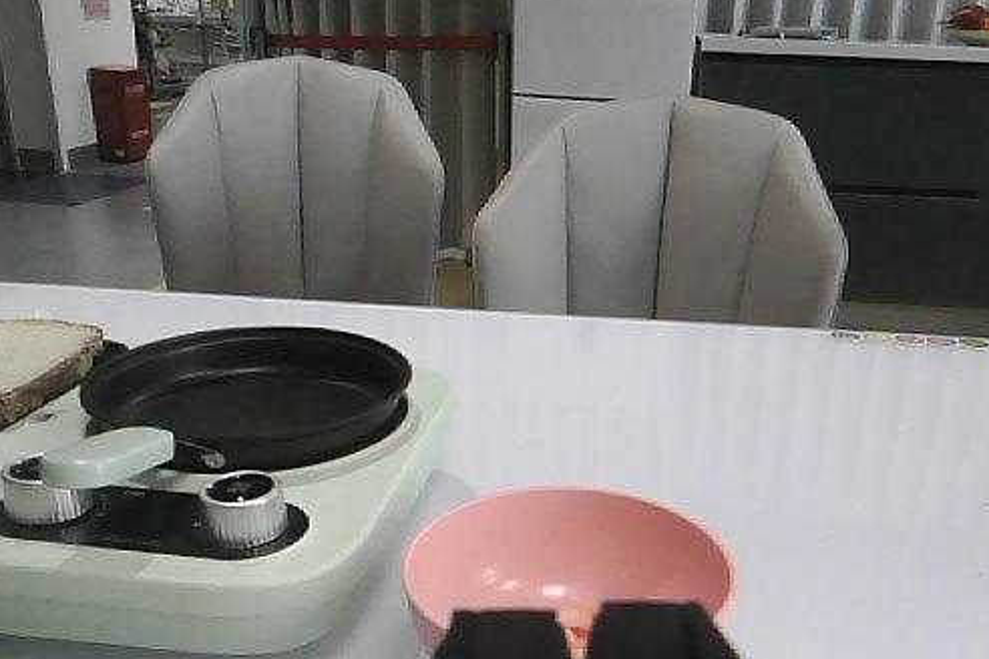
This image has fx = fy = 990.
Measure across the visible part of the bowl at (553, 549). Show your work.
Actual size ~ 12.8 cm
Edge pixels: (404, 562), (731, 585)
Size in the image = sqrt((731 - 404)**2 + (585 - 562)**2) = 328 px
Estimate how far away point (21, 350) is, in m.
0.56
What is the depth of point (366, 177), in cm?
174.3
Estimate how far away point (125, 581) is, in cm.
37.4
